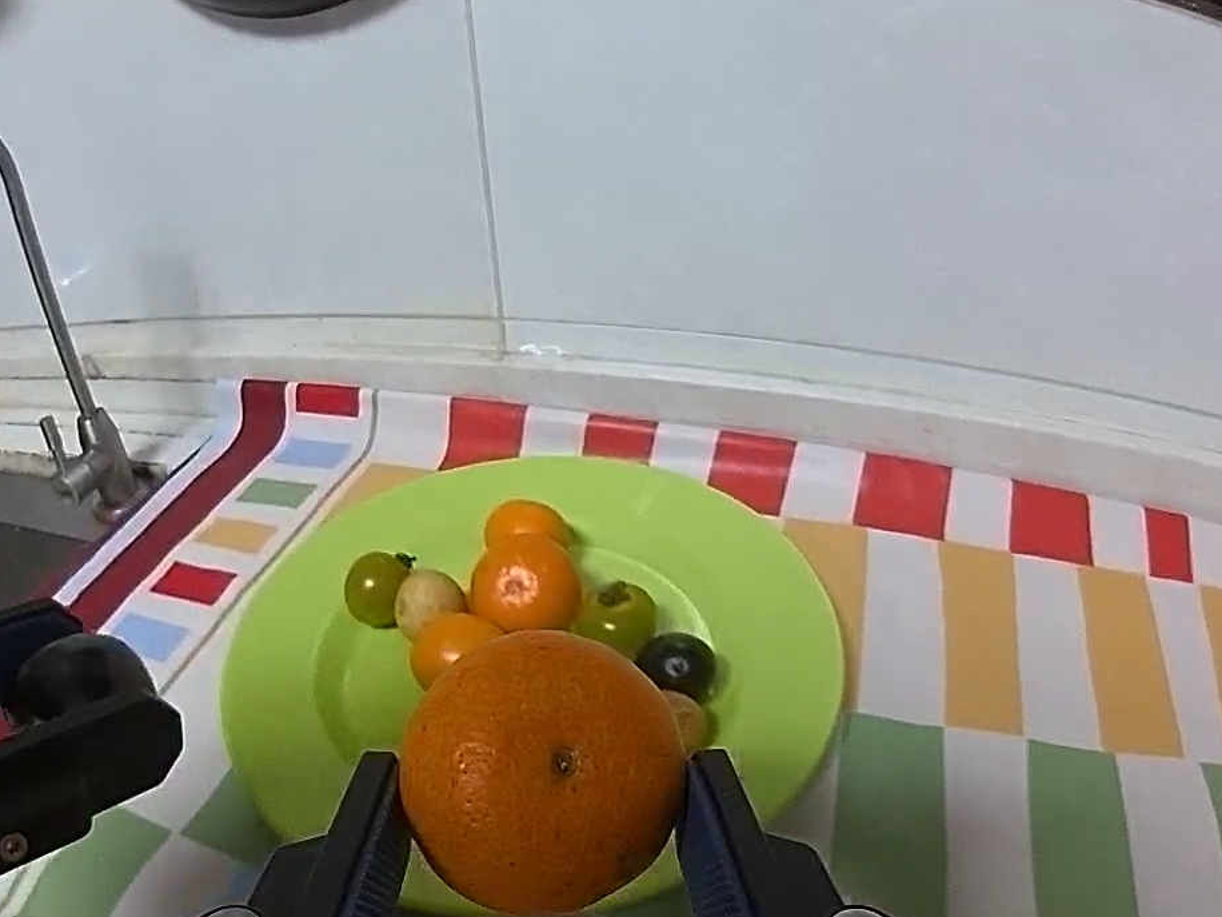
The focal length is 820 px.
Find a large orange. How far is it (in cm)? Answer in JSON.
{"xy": [542, 764], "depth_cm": 10.0}
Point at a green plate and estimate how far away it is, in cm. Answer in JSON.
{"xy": [312, 685], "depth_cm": 28.4}
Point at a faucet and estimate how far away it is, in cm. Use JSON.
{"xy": [104, 469], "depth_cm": 41.6}
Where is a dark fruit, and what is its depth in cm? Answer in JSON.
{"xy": [675, 661], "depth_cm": 26.0}
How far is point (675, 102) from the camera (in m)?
0.308
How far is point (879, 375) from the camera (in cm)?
35.5
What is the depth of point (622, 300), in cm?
37.7
